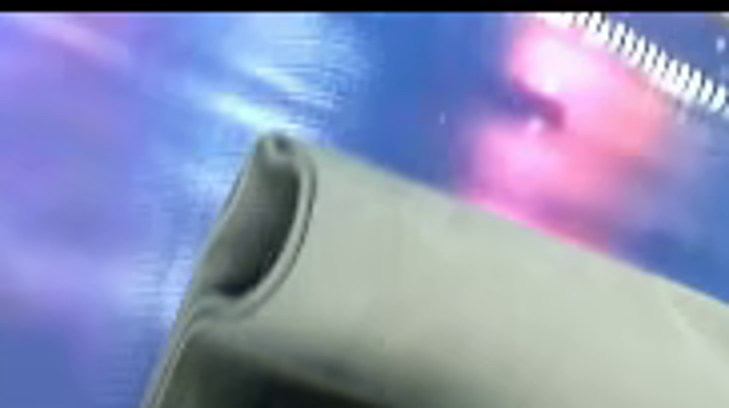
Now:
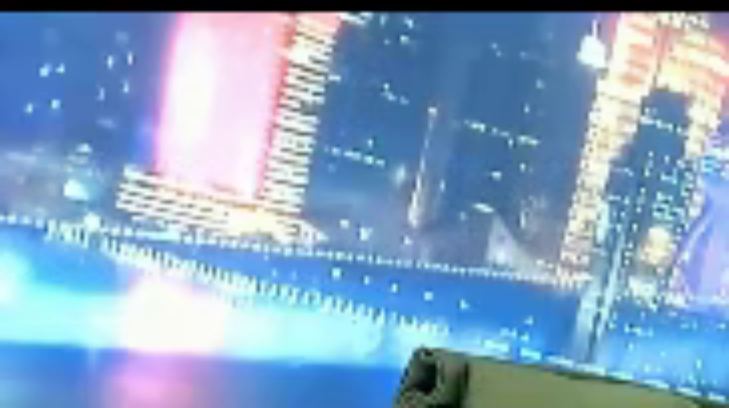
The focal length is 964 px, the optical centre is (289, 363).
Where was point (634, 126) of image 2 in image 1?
out of view
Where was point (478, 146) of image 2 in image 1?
out of view
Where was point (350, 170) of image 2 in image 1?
out of view
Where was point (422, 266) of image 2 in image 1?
out of view
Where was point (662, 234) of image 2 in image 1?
out of view
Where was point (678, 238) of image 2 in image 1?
out of view
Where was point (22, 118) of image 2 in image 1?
out of view
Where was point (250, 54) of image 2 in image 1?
out of view
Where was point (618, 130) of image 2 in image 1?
out of view
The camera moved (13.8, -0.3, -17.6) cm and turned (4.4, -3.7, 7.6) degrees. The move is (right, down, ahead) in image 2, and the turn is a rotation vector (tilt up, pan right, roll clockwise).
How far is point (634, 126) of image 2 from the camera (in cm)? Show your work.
In image 1: out of view, so can't triangulate
Estimated depth ≈ 46.9 cm
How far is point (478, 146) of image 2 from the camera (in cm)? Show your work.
In image 1: out of view, so can't triangulate
Estimated depth ≈ 44.2 cm
